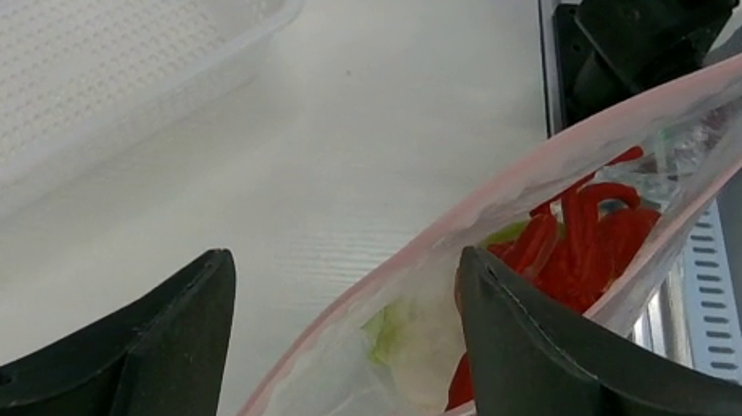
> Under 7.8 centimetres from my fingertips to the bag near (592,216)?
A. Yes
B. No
B
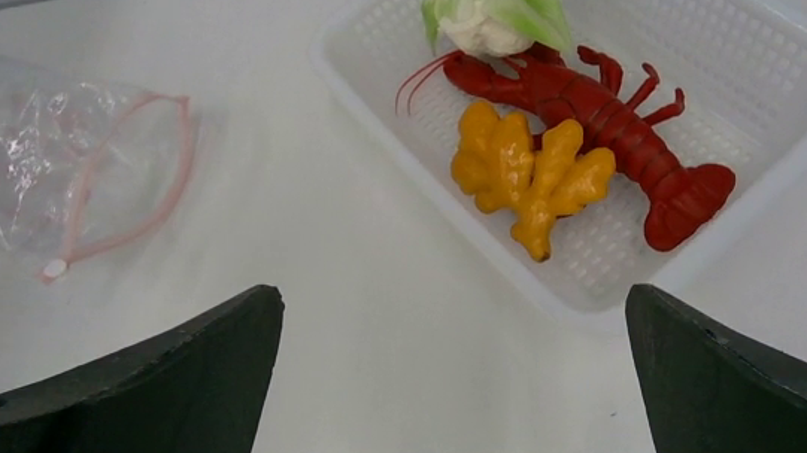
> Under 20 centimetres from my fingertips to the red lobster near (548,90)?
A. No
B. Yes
A
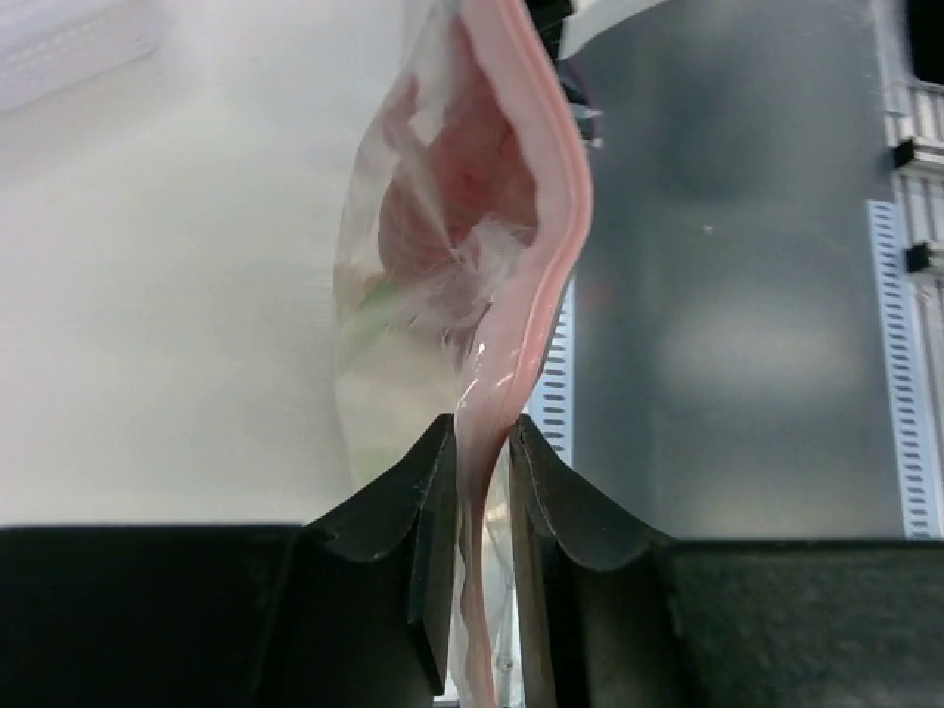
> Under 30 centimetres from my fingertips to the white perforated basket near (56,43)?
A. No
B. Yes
A
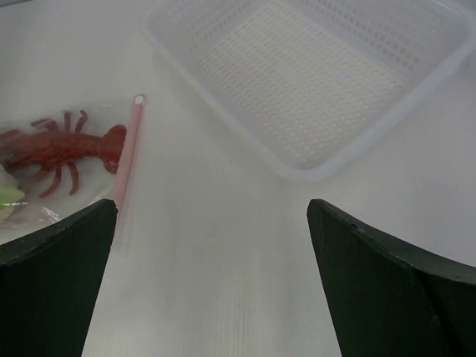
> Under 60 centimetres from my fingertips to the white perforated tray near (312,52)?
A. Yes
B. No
A
